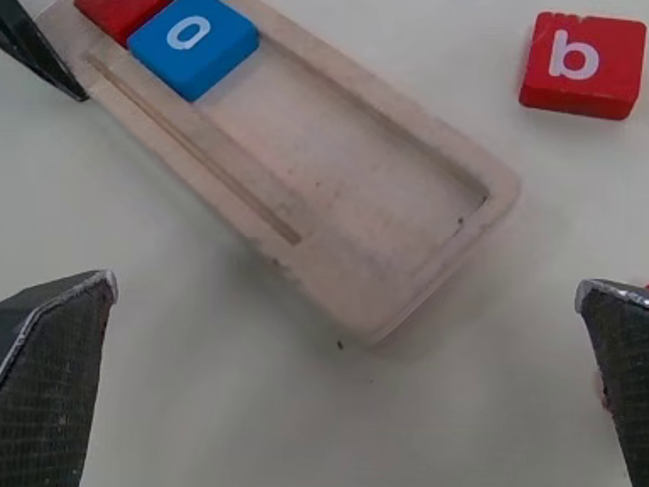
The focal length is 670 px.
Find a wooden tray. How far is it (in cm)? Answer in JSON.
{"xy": [350, 186], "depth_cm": 17.3}
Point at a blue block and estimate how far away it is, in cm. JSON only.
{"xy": [196, 39], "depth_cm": 19.9}
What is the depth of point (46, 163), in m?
0.201
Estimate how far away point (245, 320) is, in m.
0.164
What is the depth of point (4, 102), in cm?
21.5
